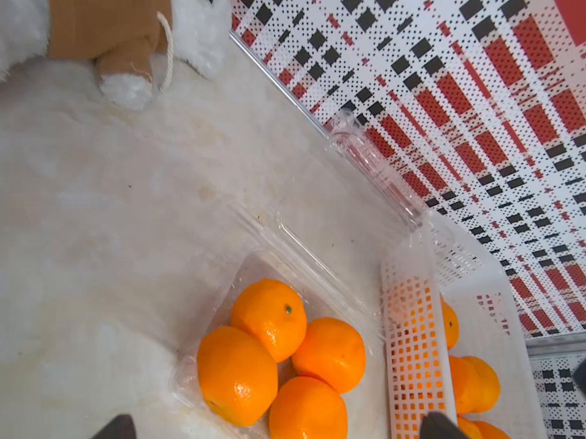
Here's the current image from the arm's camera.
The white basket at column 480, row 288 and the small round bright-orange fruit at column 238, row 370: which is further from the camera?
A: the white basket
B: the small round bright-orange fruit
A
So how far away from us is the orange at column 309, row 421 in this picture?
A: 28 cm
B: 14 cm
A
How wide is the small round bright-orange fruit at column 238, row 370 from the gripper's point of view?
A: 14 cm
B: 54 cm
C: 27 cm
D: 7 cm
D
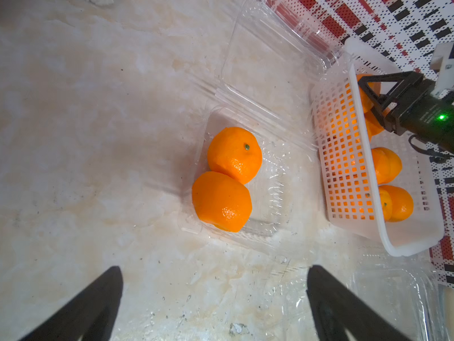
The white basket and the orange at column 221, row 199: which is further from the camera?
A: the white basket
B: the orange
A
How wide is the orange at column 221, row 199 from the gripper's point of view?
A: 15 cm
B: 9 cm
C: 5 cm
C
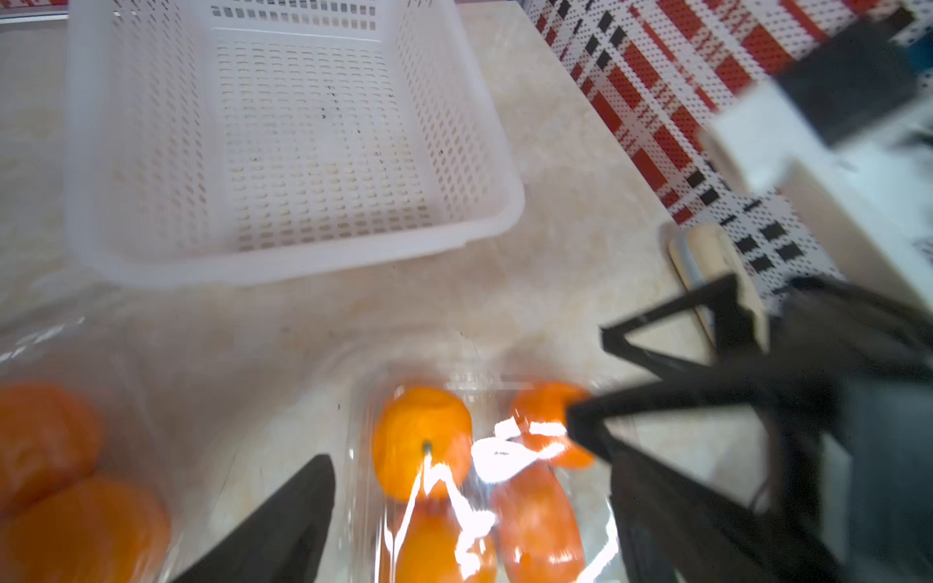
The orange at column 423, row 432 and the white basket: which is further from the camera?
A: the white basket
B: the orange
A
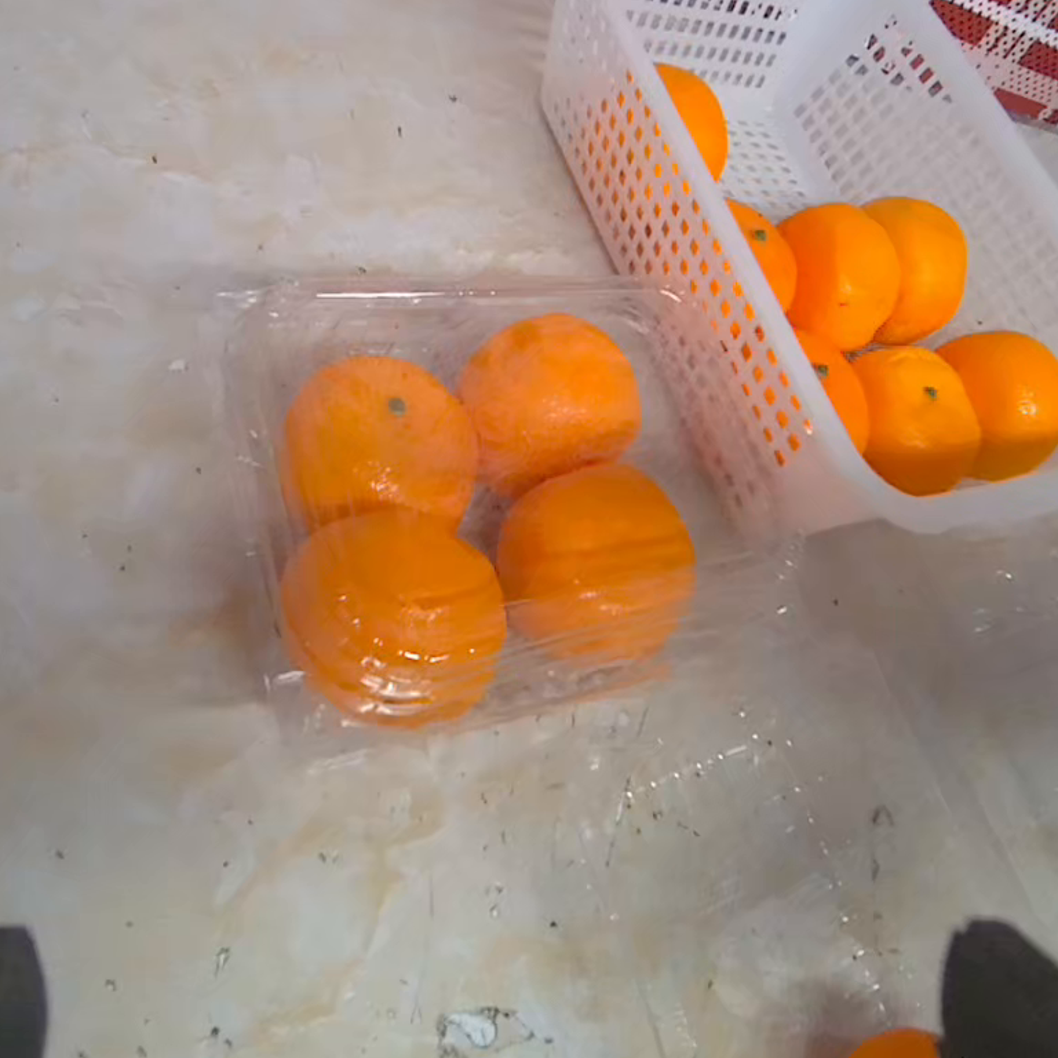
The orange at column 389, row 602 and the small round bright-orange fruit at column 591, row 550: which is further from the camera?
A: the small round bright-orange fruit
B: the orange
A
